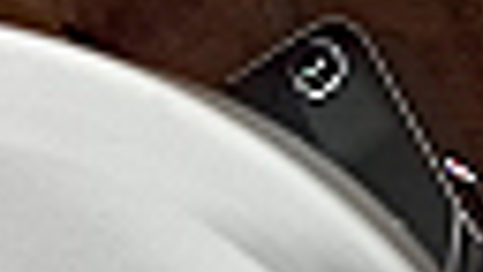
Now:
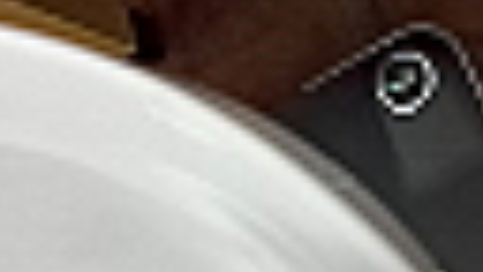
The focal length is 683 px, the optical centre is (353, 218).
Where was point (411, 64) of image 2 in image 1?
[320, 49]
